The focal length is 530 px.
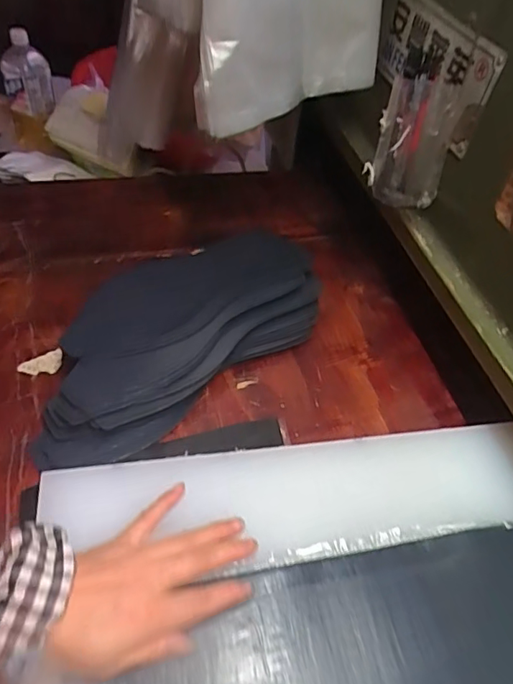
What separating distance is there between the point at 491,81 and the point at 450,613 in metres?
0.457

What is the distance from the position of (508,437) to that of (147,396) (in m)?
0.347

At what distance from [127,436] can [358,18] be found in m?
0.528

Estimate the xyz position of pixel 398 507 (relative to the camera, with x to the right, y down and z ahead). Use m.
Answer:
(0.119, 0.139, 0.443)

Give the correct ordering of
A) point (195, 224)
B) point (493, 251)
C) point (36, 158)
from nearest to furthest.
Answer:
point (493, 251)
point (195, 224)
point (36, 158)

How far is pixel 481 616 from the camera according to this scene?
0.393 meters

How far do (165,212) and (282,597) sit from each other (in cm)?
55.9

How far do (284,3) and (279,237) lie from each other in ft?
0.905

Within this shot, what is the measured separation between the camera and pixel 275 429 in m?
0.527

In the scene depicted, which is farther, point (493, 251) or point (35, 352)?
point (35, 352)

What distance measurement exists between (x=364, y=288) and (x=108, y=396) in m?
0.360

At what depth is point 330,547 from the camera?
0.419 m

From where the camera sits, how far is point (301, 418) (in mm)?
542

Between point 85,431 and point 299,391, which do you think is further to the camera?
point 299,391

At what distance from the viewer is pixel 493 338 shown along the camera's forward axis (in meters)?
0.500

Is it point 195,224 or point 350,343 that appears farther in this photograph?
point 195,224

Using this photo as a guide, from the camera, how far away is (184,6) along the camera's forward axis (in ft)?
1.840

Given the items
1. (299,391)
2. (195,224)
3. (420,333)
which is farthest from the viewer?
(195,224)

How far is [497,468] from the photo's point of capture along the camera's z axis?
481 millimetres

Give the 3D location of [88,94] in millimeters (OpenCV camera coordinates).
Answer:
(-340, -501, 1072)

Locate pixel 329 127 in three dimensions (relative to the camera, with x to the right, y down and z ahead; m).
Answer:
(0.113, -0.332, 0.819)

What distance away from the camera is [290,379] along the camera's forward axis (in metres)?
0.570

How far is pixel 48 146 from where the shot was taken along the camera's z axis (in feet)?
3.700
